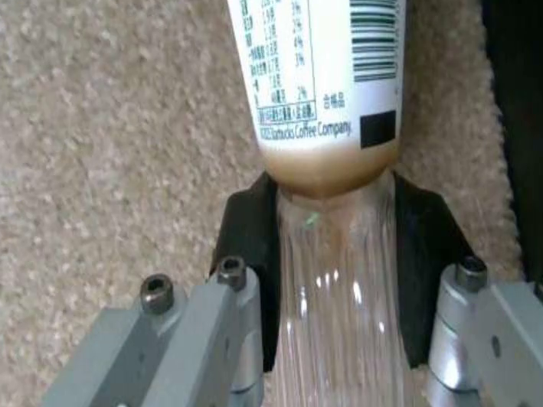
Operator: Depth to the point at <485, 334>, please. In millimeters, please. No need to be exact. Number only.
Robot: 78
Operator: Now find how far the point at <8, 262> is from the point at <194, 5>. In millimeters, please. No need to be exact. Number only.
Robot: 111
Operator: quick q: the point at <392, 223> farther from cam than the point at <194, 5>? (yes/no)
Robot: No
Operator: What distance is the point at <355, 162> from the camera at? In millimeters, please. No need to be exact. Number only.
Robot: 98
Operator: How far does the camera sit from the point at <49, 59>? In millimeters, please. No need to be exact. Number only.
Robot: 143
Operator: Estimate the distance between the camera and the point at <8, 262>. In millimeters, please. No need to be exact. Number only.
Robot: 160
Operator: From the camera, how far is the point at <33, 148>? In millimeters, please. No need to be exact. Number only.
Robot: 150
